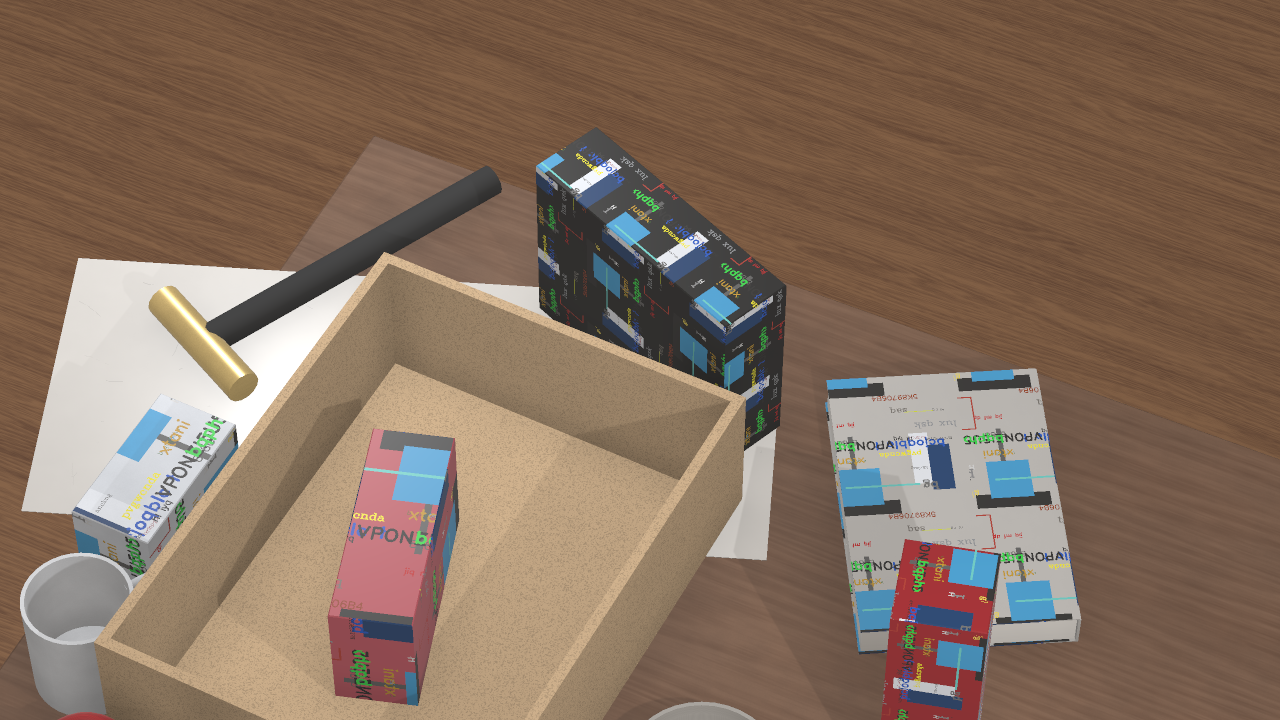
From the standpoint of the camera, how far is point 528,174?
13.131ft

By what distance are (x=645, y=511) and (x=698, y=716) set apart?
201mm

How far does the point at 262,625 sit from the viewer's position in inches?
112.57

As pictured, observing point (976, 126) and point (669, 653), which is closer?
point (669, 653)

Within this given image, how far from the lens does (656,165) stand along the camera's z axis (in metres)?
4.011

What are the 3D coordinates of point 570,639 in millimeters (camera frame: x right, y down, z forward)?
(-50, 202, 2852)

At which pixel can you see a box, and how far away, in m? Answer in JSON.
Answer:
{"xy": [657, 276], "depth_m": 2.870}

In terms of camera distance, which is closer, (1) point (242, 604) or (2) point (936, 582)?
(2) point (936, 582)

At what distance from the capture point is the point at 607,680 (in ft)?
9.143

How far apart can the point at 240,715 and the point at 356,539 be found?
0.172 m

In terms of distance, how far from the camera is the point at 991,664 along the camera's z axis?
2.844 meters

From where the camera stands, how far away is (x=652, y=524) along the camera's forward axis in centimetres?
277.2

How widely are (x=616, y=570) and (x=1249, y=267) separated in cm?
123.3

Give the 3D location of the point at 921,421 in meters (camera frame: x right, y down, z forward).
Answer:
(0.210, 0.046, 2.950)

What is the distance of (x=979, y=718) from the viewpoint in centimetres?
274.5

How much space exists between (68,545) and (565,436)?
34.77 inches

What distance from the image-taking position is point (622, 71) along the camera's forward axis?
409.4 cm

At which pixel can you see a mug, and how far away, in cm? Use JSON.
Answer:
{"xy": [71, 626], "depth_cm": 285.2}

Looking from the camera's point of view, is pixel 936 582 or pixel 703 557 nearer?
pixel 936 582
